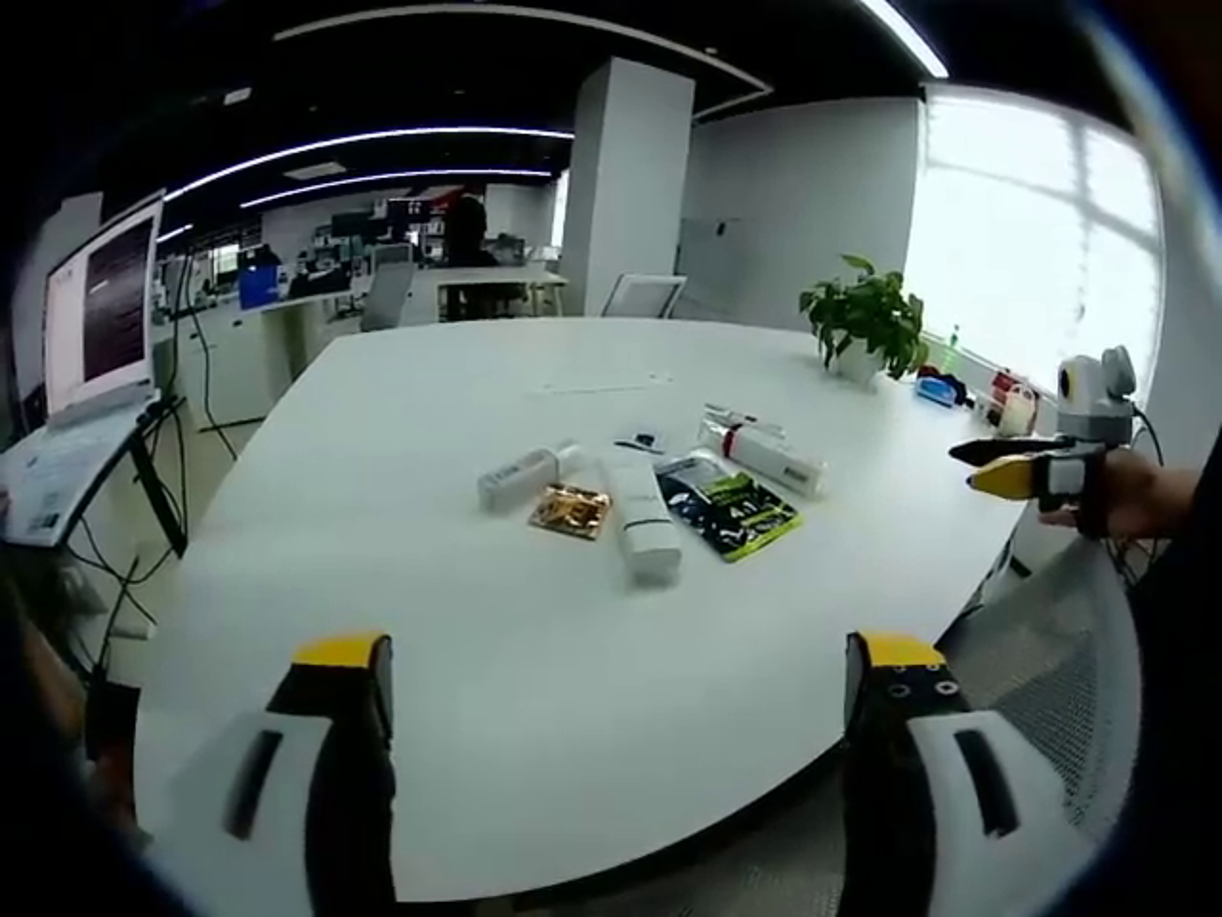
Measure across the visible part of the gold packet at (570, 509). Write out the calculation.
Actual size ≈ 6.2 cm
Endpoints: (540, 501), (603, 519)
Apparent size = √((603 - 540)² + (519 - 501)²) = 66 px
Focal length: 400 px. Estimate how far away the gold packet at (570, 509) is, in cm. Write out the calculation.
Depth = focal length × actual size / apparent size = 400 × 6.2 / 66 = 37.6 cm
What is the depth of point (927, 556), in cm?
34.4
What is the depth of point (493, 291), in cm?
327.7
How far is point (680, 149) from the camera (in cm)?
245.8
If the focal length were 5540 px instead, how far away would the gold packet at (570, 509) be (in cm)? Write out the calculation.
Depth = focal length × actual size / apparent size = 5540 × 6.2 / 66 = 520.4 cm
